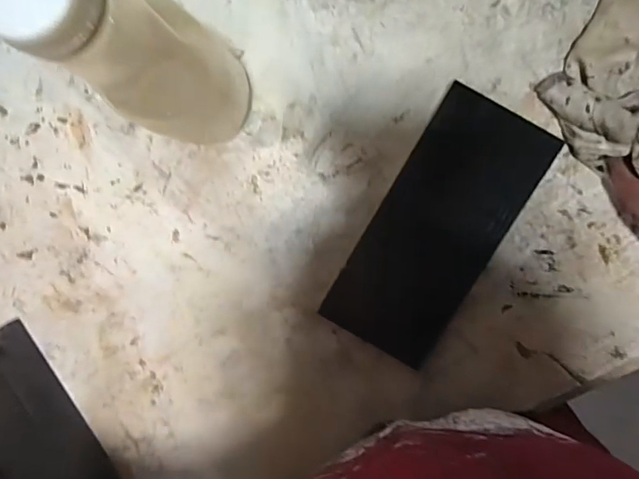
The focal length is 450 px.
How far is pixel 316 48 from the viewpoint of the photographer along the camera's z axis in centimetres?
35.2

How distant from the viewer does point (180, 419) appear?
1.304 ft

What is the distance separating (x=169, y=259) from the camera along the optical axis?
0.378 metres

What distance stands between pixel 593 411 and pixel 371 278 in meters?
1.359

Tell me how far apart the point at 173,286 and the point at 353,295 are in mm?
153

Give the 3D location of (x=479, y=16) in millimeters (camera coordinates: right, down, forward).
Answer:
(120, -168, 347)

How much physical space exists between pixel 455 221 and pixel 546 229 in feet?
0.258

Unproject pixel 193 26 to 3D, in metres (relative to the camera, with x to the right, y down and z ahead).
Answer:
(-0.069, -0.117, 0.245)

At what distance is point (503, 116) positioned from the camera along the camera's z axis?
13.44 inches

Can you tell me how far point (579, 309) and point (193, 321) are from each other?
1.042 feet

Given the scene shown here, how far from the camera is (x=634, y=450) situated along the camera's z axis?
4.235ft

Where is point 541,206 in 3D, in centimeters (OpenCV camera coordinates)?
(17.3, -2.6, 36.3)

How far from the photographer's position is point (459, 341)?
1.253 ft

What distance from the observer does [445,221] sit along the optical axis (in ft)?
1.141

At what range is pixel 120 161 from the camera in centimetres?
36.9

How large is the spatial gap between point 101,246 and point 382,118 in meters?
0.258

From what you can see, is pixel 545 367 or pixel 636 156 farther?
pixel 545 367

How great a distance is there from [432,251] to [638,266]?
16.4 centimetres

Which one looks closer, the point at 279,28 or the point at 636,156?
the point at 636,156

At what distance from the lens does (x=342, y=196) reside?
36.7 cm
